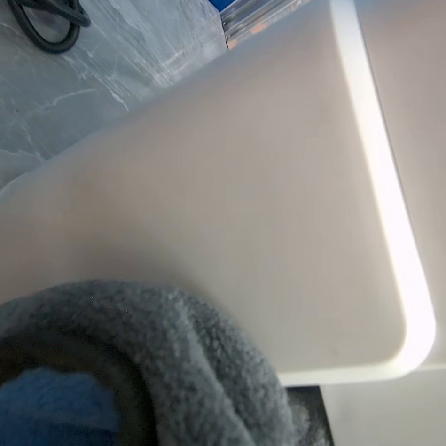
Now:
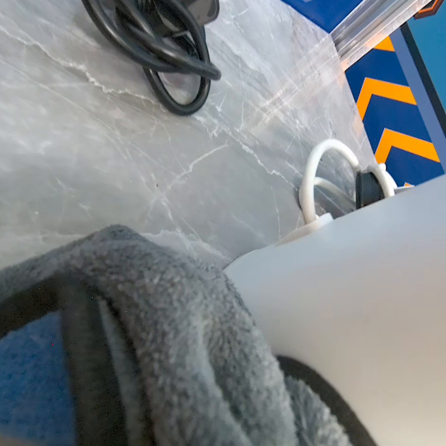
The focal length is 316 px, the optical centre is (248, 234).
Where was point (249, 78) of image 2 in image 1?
[126, 33]
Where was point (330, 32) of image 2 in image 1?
[220, 11]
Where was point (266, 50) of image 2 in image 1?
[148, 11]
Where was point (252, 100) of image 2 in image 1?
[127, 54]
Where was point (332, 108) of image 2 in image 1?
hidden
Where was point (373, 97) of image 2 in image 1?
hidden
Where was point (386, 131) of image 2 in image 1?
hidden
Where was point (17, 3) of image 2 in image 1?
out of view
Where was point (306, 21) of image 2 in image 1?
out of view
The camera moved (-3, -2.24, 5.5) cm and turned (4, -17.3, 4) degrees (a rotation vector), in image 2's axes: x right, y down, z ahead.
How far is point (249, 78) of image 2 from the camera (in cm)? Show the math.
Same point in image 1: (126, 33)
Lens distortion: small, but non-square pixels can throw off triangulation
Depth by eye ≈ 26.2 cm
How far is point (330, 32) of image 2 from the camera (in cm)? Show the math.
Same point in image 1: (220, 11)
Lens distortion: small, but non-square pixels can throw off triangulation
Depth by eye ≈ 44.4 cm
